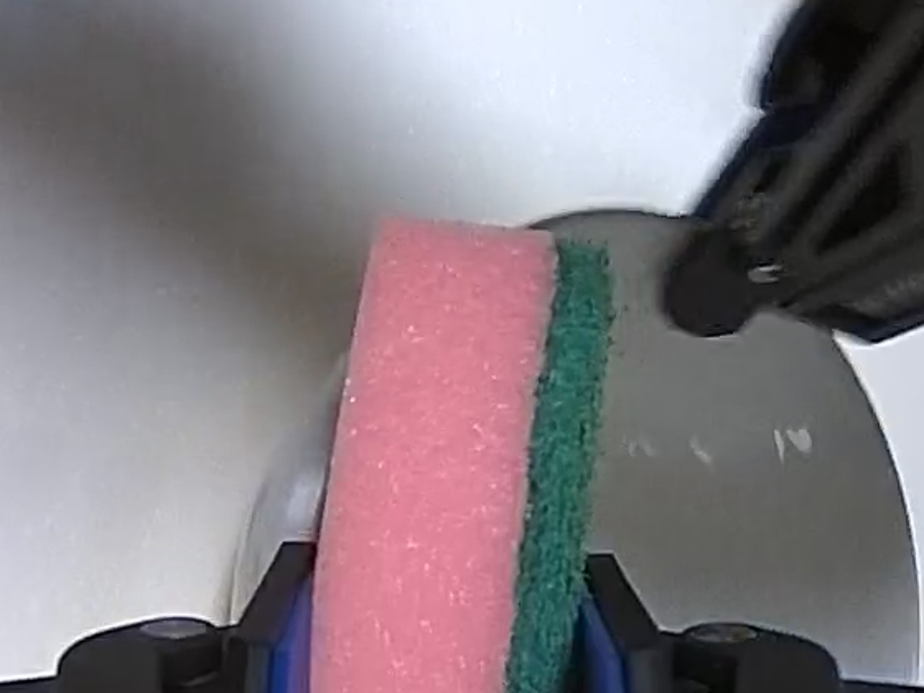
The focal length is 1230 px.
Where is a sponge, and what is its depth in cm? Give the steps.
Position in the image: (468, 425)
Endpoints: (328, 489), (586, 519)
Size in the image = √((586 - 328)² + (519 - 489)²) = 260 px
Actual size ≈ 2.6 cm
Depth = focal length · actual size / size in the image = 1230 · 2.6 / 260 = 12.3 cm
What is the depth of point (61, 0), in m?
0.258
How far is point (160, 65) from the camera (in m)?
0.269
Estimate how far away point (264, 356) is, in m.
0.270
